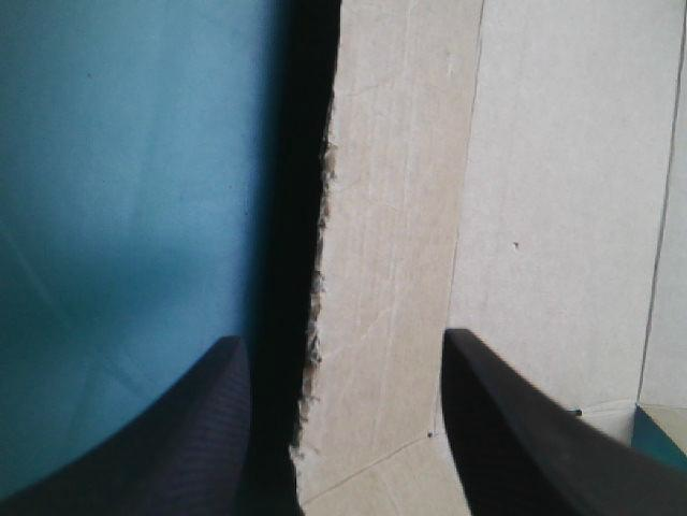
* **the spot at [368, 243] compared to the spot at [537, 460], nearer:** the spot at [537, 460]
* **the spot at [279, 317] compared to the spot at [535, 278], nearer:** the spot at [279, 317]
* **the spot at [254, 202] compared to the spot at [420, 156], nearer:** the spot at [254, 202]
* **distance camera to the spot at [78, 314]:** 17 centimetres
